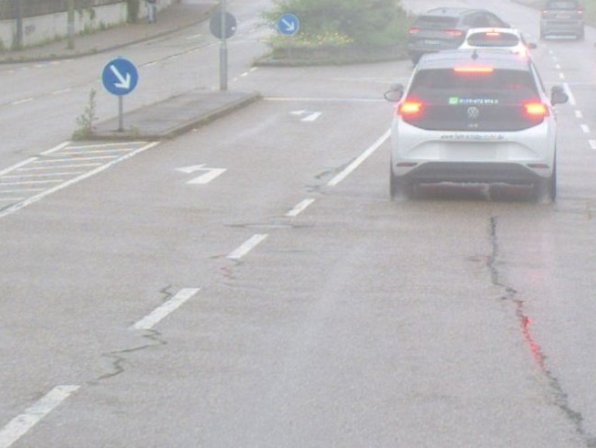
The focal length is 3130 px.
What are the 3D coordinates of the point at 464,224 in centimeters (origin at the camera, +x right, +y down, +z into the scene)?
(143, 0, 2699)

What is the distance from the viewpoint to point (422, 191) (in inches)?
1258

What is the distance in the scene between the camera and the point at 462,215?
28.3 meters

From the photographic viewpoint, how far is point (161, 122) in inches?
1877

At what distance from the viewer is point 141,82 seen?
48.2 metres

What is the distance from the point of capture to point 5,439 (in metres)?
12.6

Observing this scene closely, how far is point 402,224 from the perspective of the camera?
26.9 m

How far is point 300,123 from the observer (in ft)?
160

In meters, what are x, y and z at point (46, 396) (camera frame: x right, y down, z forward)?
(-1.15, 0.78, 14.26)

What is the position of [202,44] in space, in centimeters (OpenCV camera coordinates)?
(-149, -276, 4830)

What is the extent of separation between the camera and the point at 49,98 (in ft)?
158

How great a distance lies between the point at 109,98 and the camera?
4778 cm
